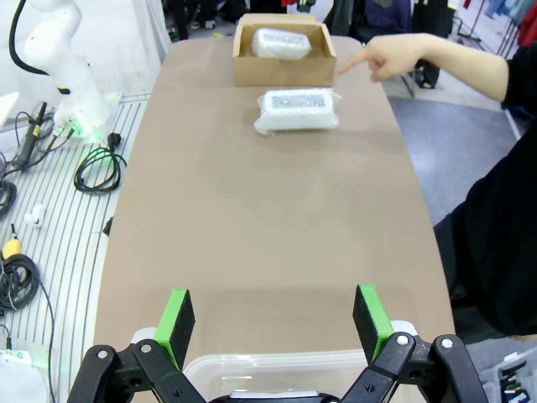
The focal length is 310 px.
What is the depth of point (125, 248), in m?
0.50
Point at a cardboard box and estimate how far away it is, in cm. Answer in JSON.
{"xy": [282, 69], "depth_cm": 66.8}
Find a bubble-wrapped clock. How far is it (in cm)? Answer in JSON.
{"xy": [297, 109], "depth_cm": 58.9}
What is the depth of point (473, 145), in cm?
189.5
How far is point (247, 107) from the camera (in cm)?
67.5
